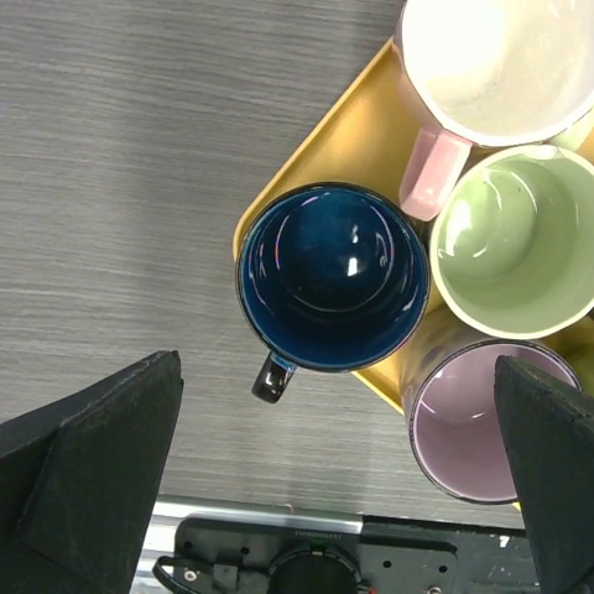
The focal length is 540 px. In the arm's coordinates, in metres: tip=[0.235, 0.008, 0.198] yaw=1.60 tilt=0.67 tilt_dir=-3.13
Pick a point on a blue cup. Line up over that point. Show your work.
Blue cup: pixel (332, 269)
Spot straight below the gripper: (336, 269)
Error right in the picture ~ -0.003 m
Error up in the picture ~ 0.000 m
Picture right, in the arm's axes = (cos(yaw), sin(yaw)) = (cos(1.60), sin(1.60)) = (-0.029, 1.000)
Picture up, in the arm's axes = (-sin(yaw), cos(yaw)) = (-1.000, -0.029)
Move = error right * picture right + error up * picture up = -0.003 * (-0.029, 1.000) + 0.000 * (-1.000, -0.029) = (0.000, -0.003) m
Goal = tip + move = (0.235, 0.008) + (0.000, -0.003) = (0.235, 0.005) m
Length of the move = sqrt(0.000**2 + (-0.003)**2) = 0.003 m
Lined up already (within 0.02 m)? 0.003 < 0.02, so yes
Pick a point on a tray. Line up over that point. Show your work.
Tray: pixel (354, 151)
Spot straight below the gripper: (336, 269)
Error right in the picture ~ 0.011 m
Error up in the picture ~ 0.070 m
Picture right, in the arm's axes = (cos(yaw), sin(yaw)) = (cos(1.60), sin(1.60)) = (-0.029, 1.000)
Picture up, in the arm's axes = (-sin(yaw), cos(yaw)) = (-1.000, -0.029)
Move = error right * picture right + error up * picture up = 0.011 * (-0.029, 1.000) + 0.070 * (-1.000, -0.029) = (-0.070, 0.009) m
Goal = tip + move = (0.235, 0.008) + (-0.070, 0.009) = (0.165, 0.017) m
Length of the move = sqrt((-0.070)**2 + 0.009**2) = 0.071 m
Lined up already (within 0.02 m)? 0.071 >= 0.02, so no
